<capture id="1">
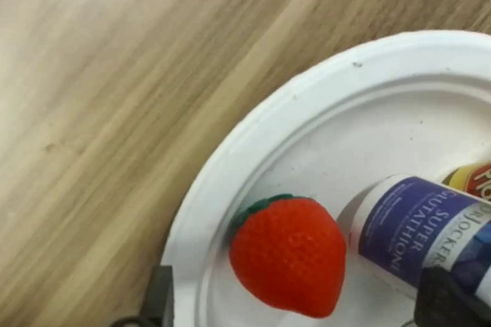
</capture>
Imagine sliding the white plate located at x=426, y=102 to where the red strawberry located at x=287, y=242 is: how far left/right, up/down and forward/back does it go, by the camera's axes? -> left: 6.3cm, down: 5.7cm and back: 2.8cm
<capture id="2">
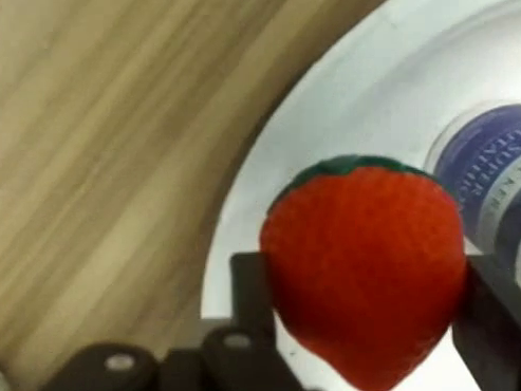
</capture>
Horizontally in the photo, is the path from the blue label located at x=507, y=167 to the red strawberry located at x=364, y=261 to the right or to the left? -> left
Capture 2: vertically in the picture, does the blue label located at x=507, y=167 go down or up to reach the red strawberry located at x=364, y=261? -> down
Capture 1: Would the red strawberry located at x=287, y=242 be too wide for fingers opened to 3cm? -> yes
